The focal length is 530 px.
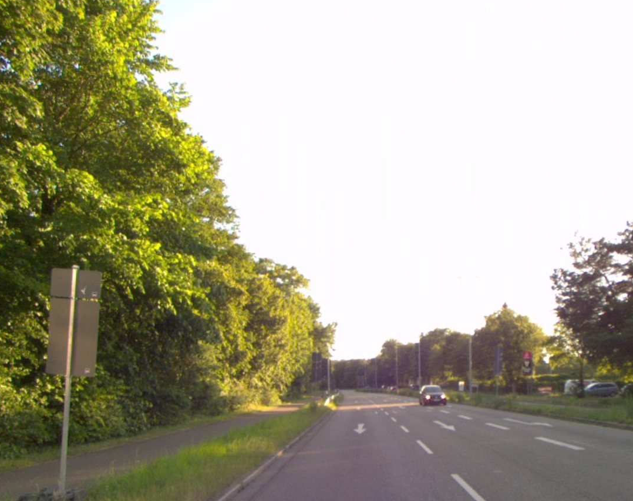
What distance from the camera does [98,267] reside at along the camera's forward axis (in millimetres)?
12486

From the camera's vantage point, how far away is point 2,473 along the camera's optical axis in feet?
31.7

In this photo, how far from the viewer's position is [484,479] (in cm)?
836

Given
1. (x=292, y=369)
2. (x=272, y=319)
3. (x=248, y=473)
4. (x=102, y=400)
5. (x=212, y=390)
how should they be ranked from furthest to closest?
(x=292, y=369) > (x=272, y=319) > (x=212, y=390) > (x=102, y=400) > (x=248, y=473)

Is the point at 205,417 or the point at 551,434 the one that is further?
the point at 205,417

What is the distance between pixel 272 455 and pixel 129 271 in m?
5.33

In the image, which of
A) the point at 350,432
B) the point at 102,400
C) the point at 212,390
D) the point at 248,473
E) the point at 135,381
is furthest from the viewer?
the point at 212,390

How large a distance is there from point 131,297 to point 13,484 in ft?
21.7

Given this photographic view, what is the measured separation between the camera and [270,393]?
45614 mm

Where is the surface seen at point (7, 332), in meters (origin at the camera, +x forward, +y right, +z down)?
(12.53, -6.72, 1.90)

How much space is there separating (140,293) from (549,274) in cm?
3075

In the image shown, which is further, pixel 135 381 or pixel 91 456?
pixel 135 381

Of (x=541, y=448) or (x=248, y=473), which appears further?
(x=541, y=448)

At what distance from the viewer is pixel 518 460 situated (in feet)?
33.7

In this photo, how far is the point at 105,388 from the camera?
1543cm

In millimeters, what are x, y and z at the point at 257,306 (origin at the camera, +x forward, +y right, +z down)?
(37520, -3867, 3903)

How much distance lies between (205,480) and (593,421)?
1491cm

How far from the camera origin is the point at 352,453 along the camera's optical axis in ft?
42.0

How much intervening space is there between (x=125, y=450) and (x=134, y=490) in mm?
7145

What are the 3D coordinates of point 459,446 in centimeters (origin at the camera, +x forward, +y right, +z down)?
(1322, 383, 510)

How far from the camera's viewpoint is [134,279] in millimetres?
12944

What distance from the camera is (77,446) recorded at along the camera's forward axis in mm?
14232

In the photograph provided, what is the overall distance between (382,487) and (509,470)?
9.08ft
